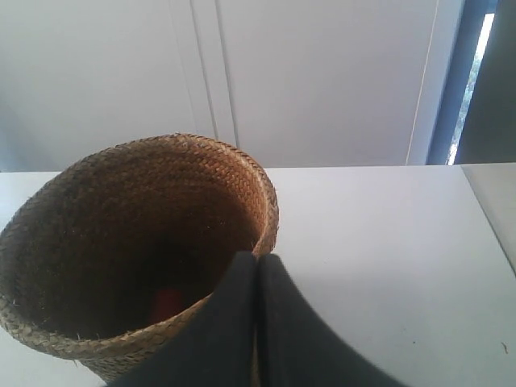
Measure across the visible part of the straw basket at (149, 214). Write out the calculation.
True size ~ 25.5 cm
Opposite edges: (19, 340), (235, 149)
Size in pixels = sqrt((235 - 19)**2 + (340 - 149)**2) = 288 px
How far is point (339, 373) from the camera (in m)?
0.061
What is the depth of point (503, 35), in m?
0.886
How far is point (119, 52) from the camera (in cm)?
108.5
